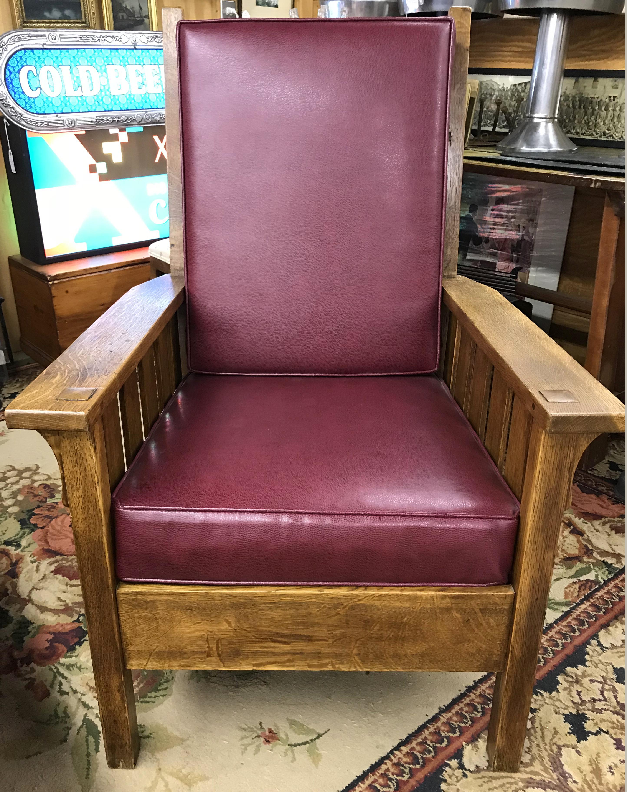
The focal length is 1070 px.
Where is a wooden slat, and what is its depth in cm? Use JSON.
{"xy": [313, 627], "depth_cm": 160.6}
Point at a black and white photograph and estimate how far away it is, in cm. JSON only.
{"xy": [575, 109], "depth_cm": 275.0}
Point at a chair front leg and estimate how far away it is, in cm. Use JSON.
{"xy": [530, 588], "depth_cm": 156.2}
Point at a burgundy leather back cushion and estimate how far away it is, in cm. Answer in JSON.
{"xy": [314, 192], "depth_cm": 193.3}
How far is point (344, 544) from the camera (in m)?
1.545
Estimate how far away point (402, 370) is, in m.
1.996
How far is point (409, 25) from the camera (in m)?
1.883
